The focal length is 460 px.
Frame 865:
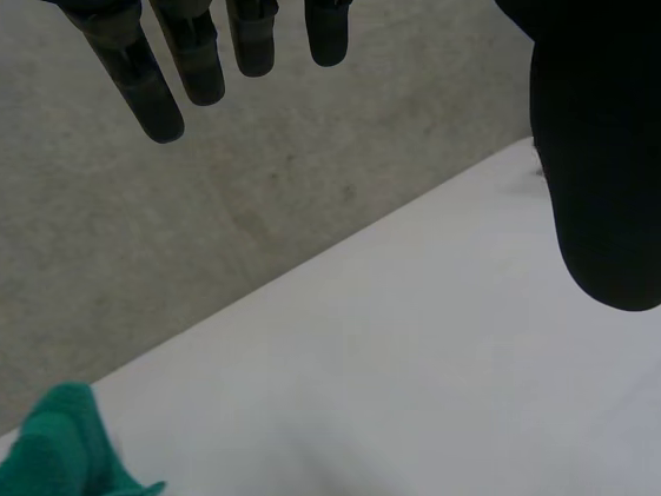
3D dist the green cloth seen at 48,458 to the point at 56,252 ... 38.7cm
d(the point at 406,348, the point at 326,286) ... 22.7cm
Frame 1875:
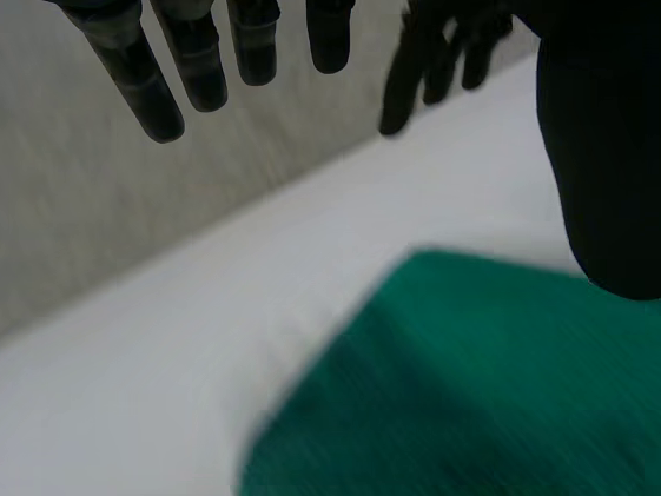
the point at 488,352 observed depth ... 25.6cm
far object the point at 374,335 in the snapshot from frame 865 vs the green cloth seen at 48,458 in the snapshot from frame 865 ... the point at 374,335 in the snapshot from frame 865
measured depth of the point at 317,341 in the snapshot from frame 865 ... 52.3cm
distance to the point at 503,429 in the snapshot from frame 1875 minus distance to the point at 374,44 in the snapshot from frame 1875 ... -52.7cm
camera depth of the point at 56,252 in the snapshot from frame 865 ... 62.2cm
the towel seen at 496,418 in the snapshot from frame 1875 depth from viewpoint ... 22.1cm
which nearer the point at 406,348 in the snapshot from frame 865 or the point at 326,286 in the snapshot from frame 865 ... the point at 406,348 in the snapshot from frame 865
